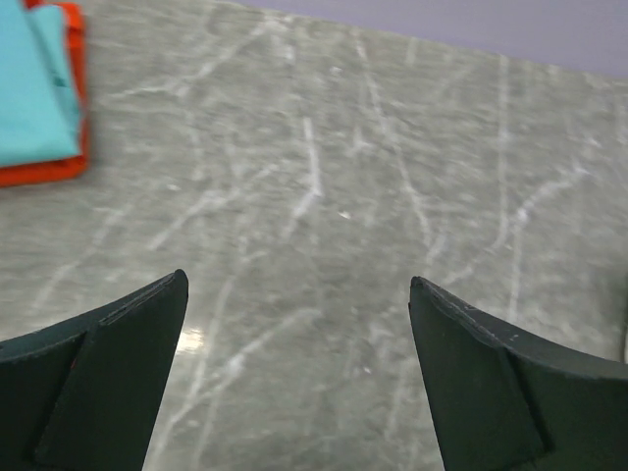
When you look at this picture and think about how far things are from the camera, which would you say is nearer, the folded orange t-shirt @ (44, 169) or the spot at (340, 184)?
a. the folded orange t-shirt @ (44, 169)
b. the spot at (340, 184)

a.

